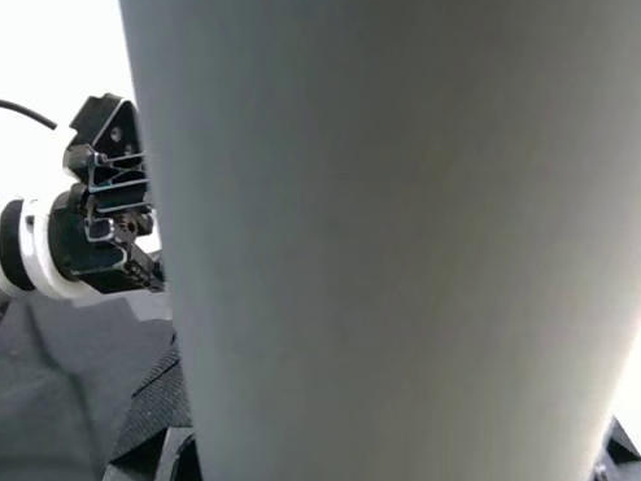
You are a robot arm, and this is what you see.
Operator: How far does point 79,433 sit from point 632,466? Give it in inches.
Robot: Around 13.2 inches.
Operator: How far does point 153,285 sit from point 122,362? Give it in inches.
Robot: Around 5.6 inches.
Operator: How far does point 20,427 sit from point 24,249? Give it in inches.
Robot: Around 5.6 inches.
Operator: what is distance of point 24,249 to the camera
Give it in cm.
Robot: Around 25.7 centimetres.
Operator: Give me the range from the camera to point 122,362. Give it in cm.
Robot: Around 38.8 centimetres.
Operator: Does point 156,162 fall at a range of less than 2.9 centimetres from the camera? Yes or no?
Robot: No.
